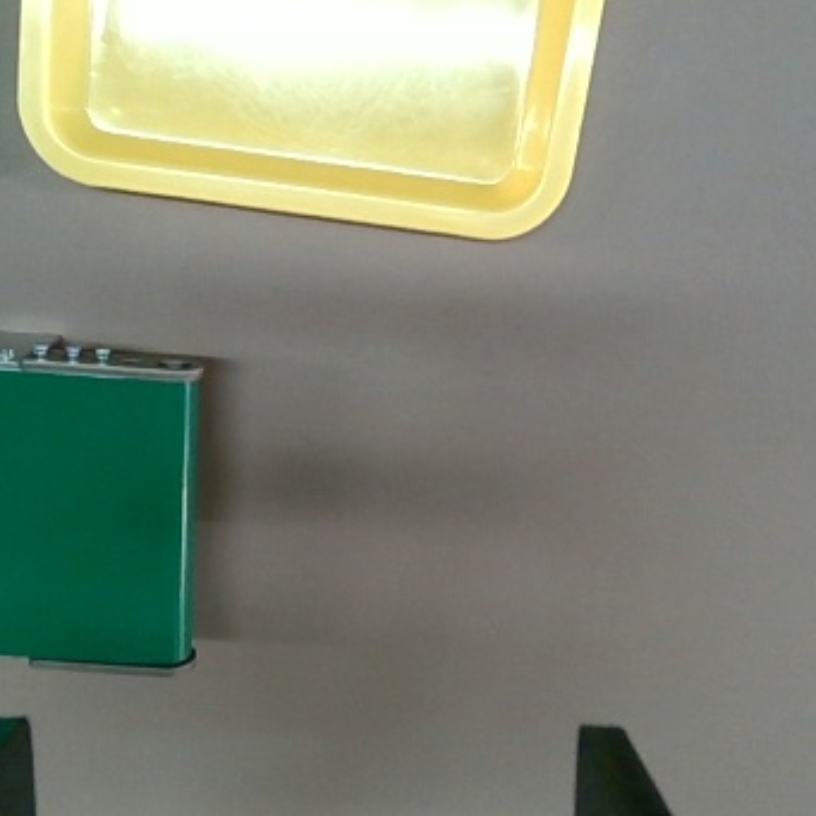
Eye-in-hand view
My hand camera: how far up or down to the yellow tray at pixel (338,25) from my aim?
Up by 8.4 inches.
find the forward offset of the yellow tray at pixel (338,25) from the fingertips along the tool axis
12.4 inches.
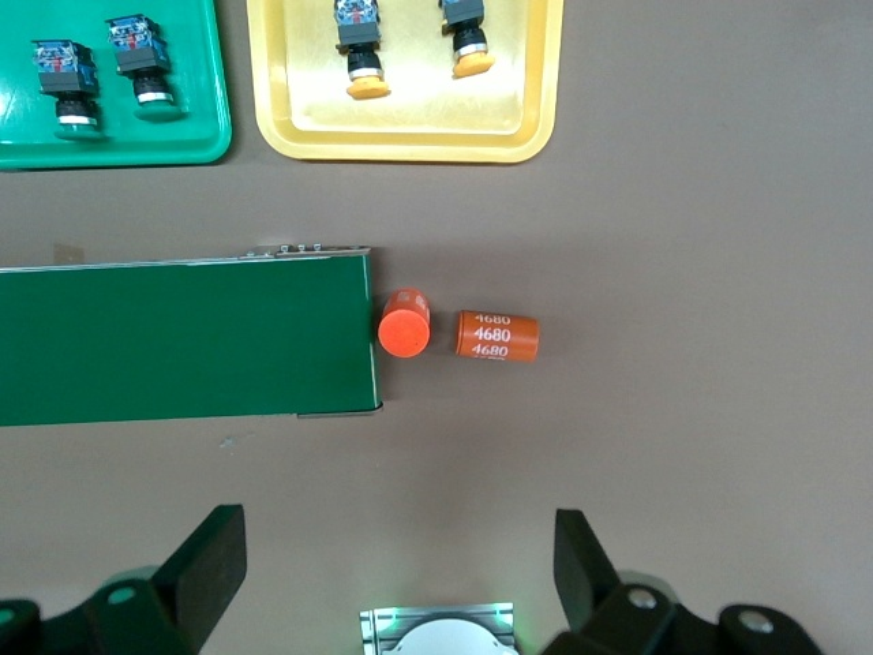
My hand camera: how far up or down to the yellow tray at pixel (495,115) from my aim?
Up by 8.7 inches.
find the forward offset of the yellow tray at pixel (495,115) from the fingertips along the tool axis
14.1 inches.
